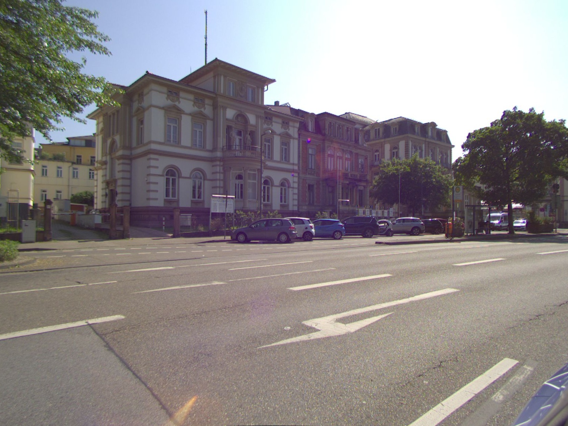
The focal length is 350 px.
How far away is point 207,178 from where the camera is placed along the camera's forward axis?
1238 inches

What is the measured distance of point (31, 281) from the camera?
25.6 feet

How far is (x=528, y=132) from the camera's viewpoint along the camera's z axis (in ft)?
100

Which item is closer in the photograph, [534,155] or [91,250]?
[91,250]

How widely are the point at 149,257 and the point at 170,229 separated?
47.5ft

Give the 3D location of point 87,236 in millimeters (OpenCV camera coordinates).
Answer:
(-11859, 1402, 20902)

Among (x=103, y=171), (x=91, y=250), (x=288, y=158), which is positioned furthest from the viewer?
(x=288, y=158)

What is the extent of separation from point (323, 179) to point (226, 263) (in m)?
32.5

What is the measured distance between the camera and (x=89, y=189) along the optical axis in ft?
193

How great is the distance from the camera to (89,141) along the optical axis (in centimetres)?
7142

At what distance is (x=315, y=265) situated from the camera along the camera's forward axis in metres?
10.1

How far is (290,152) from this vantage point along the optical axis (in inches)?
1528

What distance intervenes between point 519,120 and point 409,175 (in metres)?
20.8

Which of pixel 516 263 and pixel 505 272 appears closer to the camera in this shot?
pixel 505 272

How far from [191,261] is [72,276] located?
382 cm

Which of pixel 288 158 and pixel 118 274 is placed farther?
pixel 288 158

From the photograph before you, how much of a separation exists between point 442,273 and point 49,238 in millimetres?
18565

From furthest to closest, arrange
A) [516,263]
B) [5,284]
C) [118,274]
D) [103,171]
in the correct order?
1. [103,171]
2. [516,263]
3. [118,274]
4. [5,284]

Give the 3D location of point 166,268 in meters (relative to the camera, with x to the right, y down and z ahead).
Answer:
(-3.34, 1.51, 9.92)

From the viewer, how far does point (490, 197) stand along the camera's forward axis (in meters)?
32.7

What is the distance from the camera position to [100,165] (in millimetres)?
34004

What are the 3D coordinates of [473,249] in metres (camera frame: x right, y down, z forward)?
(8.03, 1.50, 15.32)

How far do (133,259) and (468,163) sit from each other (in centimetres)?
2908
